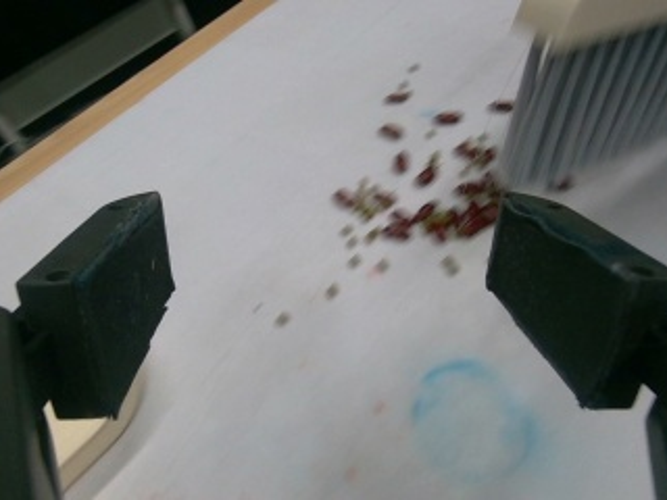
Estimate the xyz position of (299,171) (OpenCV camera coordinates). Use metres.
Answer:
(-0.024, -0.053, 0.306)

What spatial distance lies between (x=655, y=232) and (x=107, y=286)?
0.24 m

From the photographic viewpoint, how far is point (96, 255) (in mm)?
75

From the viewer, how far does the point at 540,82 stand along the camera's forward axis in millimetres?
207

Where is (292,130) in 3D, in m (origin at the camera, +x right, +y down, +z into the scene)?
(-0.031, -0.090, 0.339)

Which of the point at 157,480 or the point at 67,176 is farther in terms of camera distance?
the point at 67,176

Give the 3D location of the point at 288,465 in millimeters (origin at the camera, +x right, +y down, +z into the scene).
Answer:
(-19, 90, 186)

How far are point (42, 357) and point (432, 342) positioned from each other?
0.558 ft

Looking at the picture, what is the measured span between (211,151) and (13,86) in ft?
4.76

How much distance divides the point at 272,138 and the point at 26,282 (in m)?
0.28

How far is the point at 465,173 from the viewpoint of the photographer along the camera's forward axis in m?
0.27

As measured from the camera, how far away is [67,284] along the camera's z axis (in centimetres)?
6.6

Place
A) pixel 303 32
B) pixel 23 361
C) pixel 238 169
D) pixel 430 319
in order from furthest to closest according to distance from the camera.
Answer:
pixel 303 32 → pixel 238 169 → pixel 430 319 → pixel 23 361

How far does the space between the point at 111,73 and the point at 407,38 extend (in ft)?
5.25

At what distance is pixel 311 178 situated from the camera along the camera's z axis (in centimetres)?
29.9

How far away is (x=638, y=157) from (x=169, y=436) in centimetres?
28.4

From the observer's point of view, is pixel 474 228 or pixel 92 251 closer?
pixel 92 251

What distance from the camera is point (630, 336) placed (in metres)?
0.07

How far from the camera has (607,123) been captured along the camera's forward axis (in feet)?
0.75

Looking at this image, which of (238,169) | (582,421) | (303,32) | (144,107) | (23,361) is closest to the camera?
(23,361)

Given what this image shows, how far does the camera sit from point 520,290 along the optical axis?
0.10m

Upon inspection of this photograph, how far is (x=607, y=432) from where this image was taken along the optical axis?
174mm

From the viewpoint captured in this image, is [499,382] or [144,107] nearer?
[499,382]
